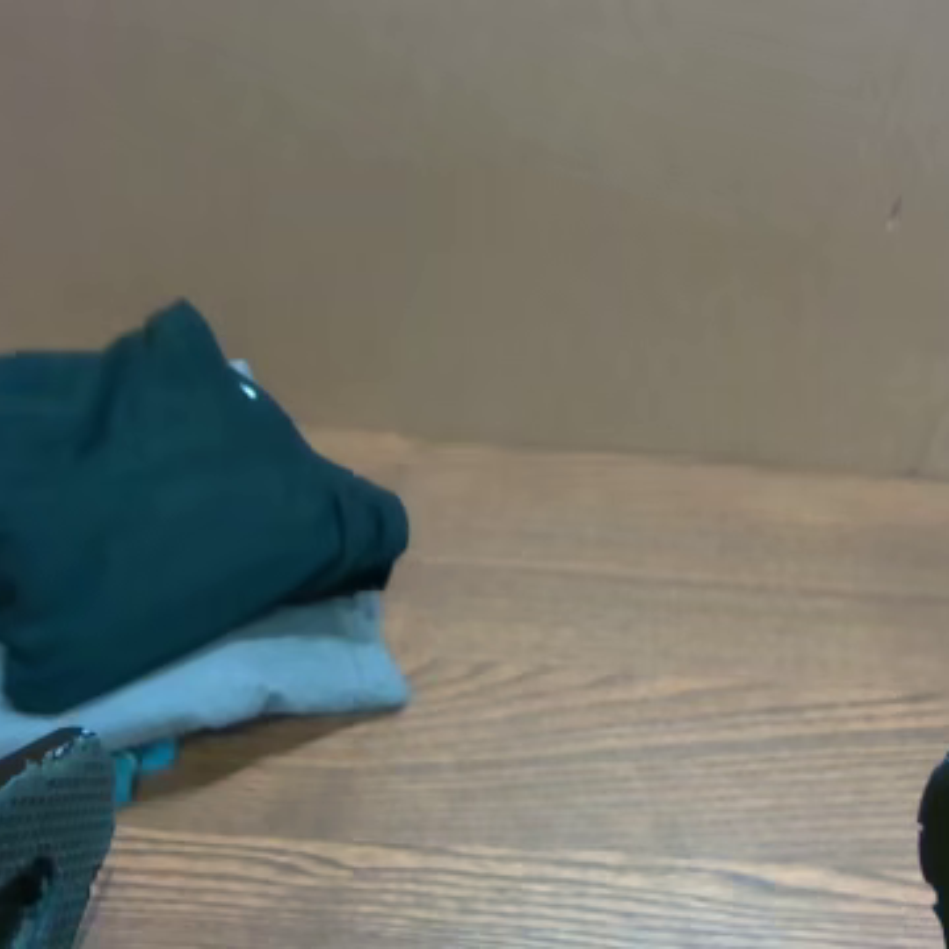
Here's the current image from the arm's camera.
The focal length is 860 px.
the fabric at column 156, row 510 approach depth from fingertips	273 mm.
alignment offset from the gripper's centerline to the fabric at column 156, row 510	Left: 169 mm, down: 114 mm.
